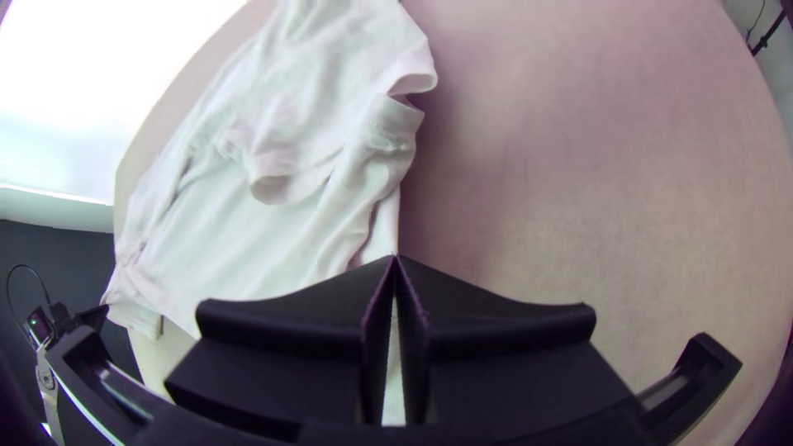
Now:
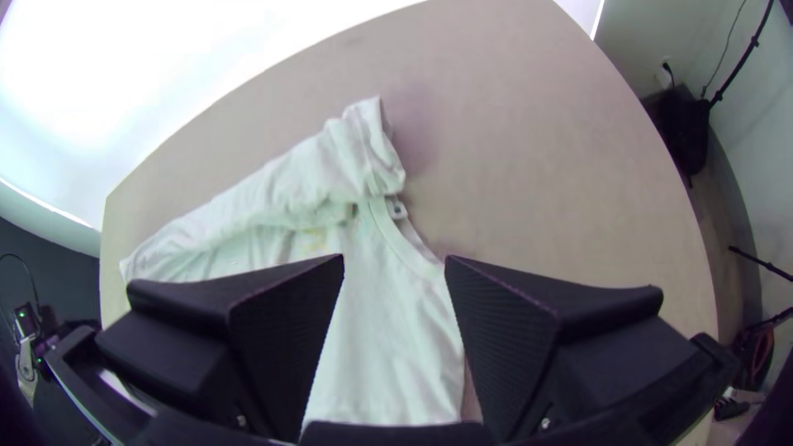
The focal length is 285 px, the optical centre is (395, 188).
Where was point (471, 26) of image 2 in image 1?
out of view
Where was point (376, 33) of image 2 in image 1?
out of view
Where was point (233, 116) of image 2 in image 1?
[222, 46]
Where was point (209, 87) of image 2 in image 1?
[197, 26]
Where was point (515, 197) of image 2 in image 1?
[611, 100]
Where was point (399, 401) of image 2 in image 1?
hidden
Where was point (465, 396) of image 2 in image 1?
hidden
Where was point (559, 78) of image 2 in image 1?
out of view
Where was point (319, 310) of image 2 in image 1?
on the gripper
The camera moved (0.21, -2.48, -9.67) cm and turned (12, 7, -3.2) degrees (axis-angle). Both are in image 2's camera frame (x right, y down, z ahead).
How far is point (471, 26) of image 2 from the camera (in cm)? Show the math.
Match in image 1: out of view, so can't triangulate
Depth by eye ≈ 32.4 cm
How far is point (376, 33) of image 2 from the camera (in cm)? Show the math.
Match in image 1: out of view, so can't triangulate
Depth by eye ≈ 36.6 cm
